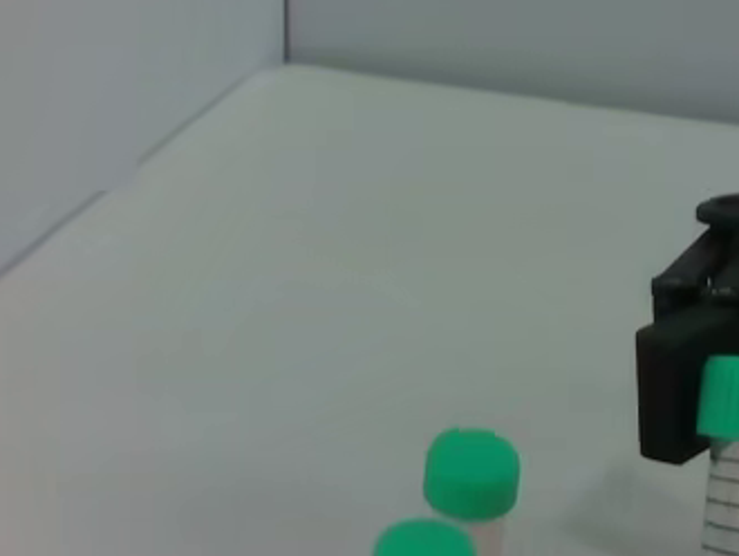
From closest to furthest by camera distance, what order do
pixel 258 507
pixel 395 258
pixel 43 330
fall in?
1. pixel 258 507
2. pixel 43 330
3. pixel 395 258

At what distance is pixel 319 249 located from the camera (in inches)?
24.86

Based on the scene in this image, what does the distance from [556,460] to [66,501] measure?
0.174m

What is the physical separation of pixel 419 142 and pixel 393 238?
0.116 meters

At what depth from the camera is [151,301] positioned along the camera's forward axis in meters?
0.582

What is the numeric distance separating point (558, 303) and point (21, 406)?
232 millimetres

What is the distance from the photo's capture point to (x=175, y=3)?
699mm

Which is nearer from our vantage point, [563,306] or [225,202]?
[563,306]

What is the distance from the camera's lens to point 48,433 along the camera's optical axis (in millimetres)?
497

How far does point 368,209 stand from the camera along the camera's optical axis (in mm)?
669

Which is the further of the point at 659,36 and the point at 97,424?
the point at 659,36

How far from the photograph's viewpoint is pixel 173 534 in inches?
17.77

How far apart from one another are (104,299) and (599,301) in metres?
0.214

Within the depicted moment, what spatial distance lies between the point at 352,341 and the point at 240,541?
0.132 m

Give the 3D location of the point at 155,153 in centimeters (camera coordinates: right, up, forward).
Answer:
(-11.1, 6.5, 71.4)

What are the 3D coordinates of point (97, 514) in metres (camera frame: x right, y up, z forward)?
(-0.091, -0.079, 0.459)

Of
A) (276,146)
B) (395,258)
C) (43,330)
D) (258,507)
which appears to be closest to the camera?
(258,507)

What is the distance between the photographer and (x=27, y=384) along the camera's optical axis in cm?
52.4

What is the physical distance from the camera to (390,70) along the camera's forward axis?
84.1 cm

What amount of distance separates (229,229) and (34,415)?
6.51 inches

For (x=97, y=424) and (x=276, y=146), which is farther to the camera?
(x=276, y=146)

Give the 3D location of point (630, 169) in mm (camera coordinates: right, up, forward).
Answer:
(140, 58, 729)

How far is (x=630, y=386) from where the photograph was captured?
21.27 inches
